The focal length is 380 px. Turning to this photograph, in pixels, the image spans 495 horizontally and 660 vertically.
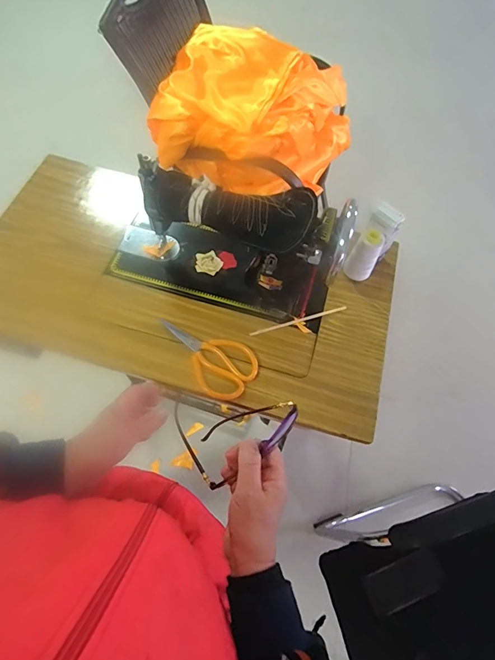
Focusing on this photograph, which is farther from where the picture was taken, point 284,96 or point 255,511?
point 284,96

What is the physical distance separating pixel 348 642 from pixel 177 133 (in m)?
1.25

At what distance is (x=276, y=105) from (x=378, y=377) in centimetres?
80.7

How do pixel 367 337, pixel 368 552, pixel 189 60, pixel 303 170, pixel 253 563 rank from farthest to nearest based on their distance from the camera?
pixel 303 170
pixel 189 60
pixel 368 552
pixel 367 337
pixel 253 563

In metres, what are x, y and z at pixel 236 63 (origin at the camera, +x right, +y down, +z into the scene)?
(-0.032, -0.745, 1.074)

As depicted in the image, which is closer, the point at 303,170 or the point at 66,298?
the point at 66,298

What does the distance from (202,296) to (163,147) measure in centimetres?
57.4

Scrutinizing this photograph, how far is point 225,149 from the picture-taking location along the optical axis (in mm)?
1041

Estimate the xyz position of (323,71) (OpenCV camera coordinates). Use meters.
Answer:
(0.240, -0.814, 1.215)

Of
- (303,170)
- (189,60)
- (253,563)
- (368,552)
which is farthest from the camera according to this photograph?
(303,170)

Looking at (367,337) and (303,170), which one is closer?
(367,337)

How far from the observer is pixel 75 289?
0.73 metres

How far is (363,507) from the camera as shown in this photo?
1.21 m

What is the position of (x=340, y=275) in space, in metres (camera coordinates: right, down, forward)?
(0.179, -0.104, 0.737)

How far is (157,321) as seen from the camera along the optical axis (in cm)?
69.6

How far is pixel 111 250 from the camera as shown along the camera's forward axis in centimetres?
76.9

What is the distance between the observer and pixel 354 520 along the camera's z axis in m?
1.17

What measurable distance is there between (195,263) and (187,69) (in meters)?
0.64

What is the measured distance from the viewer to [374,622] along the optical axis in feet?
2.53

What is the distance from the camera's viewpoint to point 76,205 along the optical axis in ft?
2.61

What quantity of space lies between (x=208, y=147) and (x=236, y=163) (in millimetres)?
90

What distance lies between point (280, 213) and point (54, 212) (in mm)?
495

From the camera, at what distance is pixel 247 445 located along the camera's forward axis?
1.320ft
